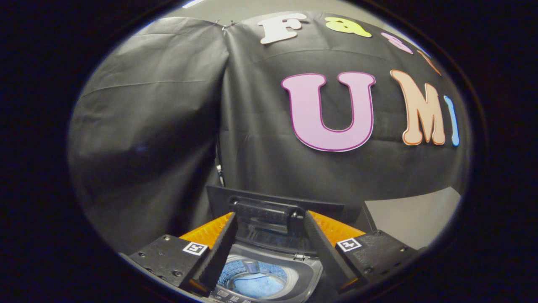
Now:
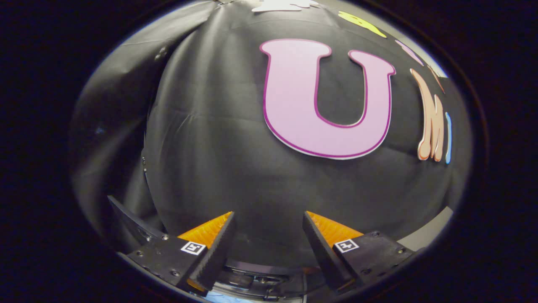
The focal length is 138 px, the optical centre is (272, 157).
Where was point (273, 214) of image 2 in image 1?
[307, 190]
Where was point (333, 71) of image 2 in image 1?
[329, 94]
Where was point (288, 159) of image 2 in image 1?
[311, 155]
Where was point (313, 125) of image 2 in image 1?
[322, 133]
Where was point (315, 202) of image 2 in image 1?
[332, 180]
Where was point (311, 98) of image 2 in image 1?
[318, 117]
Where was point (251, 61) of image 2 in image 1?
[278, 93]
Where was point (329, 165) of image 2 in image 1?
[336, 155]
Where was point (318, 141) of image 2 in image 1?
[327, 142]
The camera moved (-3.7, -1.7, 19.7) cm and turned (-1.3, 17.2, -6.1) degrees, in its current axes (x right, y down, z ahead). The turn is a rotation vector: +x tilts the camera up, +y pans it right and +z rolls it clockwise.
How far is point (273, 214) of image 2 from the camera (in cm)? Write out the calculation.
In image 1: (307, 190)
Lens distortion: too large to triangulate
Estimated depth ≈ 28.2 cm
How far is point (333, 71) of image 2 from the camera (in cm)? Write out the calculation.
In image 1: (329, 94)
Lens distortion: too large to triangulate
Estimated depth ≈ 20.8 cm
